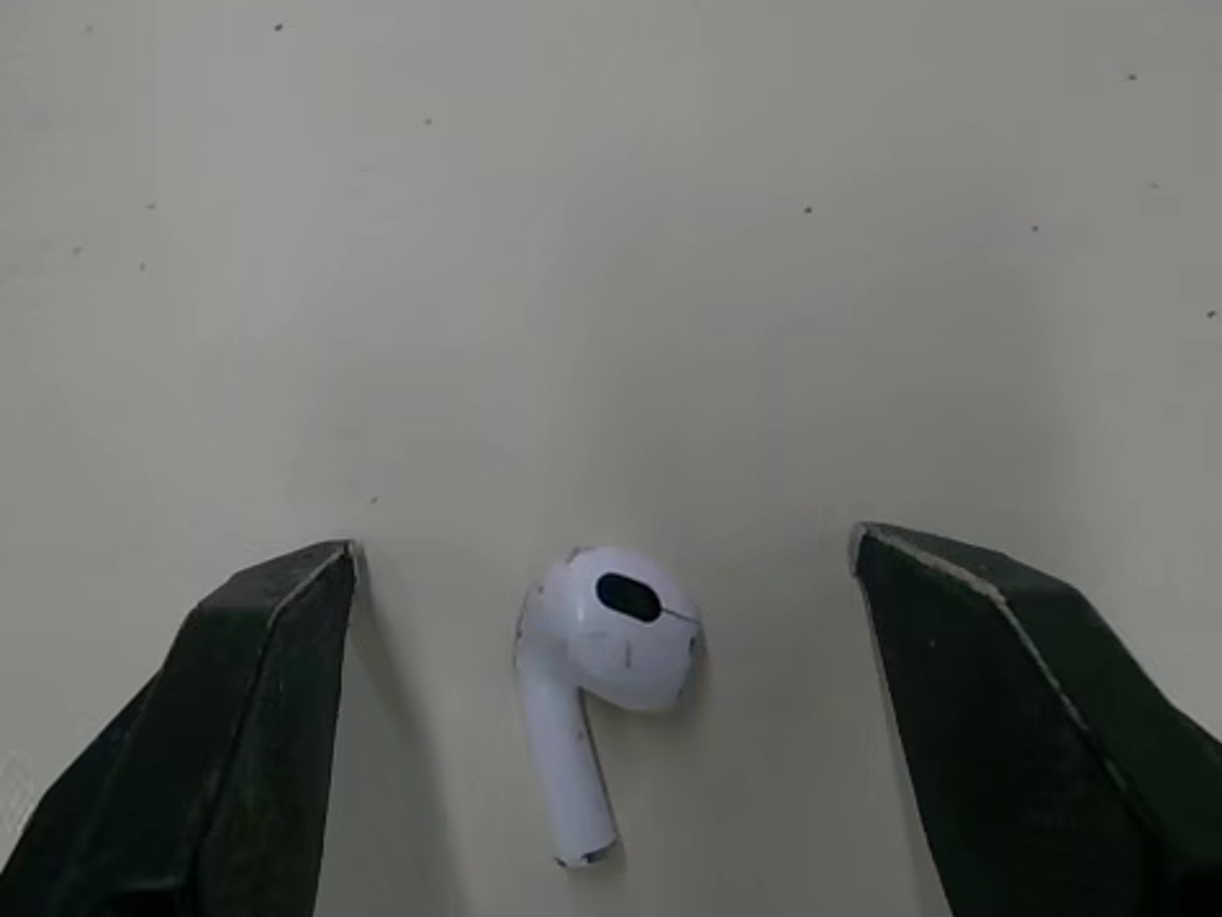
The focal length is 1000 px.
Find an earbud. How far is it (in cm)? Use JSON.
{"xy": [604, 666], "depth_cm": 9.8}
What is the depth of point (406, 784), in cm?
10.2
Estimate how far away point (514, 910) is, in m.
0.10
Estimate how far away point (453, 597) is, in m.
0.10
